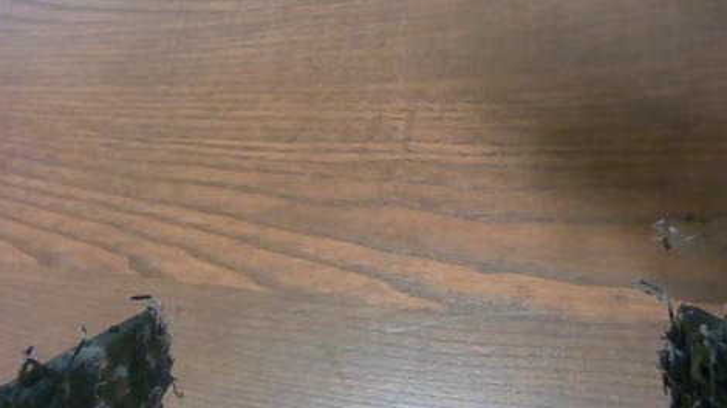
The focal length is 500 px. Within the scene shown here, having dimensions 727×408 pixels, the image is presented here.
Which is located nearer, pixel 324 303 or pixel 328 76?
pixel 324 303

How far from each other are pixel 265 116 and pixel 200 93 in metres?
0.058

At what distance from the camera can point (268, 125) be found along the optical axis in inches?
12.70

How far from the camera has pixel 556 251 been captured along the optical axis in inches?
9.47

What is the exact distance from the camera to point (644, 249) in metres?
0.226

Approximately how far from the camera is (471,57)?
281 millimetres

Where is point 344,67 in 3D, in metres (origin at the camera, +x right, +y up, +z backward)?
(-0.012, 0.086, -0.312)

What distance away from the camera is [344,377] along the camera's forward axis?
26.6cm

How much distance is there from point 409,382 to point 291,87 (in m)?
0.191

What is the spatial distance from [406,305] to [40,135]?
31.8 centimetres

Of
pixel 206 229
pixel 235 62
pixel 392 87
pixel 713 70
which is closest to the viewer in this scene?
pixel 713 70

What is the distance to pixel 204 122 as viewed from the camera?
0.342 metres

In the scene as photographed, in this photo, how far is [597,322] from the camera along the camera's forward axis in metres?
0.227

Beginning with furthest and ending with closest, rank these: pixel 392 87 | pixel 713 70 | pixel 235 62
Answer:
pixel 235 62 → pixel 392 87 → pixel 713 70

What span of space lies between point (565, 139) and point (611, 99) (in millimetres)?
32

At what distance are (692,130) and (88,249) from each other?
0.370 meters

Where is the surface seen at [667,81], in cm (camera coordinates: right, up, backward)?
(15.4, 6.2, -23.8)

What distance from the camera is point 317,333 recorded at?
0.910 feet

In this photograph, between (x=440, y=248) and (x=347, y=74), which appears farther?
(x=347, y=74)

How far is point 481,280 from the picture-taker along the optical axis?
0.824 ft

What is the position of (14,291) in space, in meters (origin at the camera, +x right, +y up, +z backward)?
(-0.240, -0.060, -0.368)

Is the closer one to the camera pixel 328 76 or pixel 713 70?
pixel 713 70

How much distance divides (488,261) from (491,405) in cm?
6.8
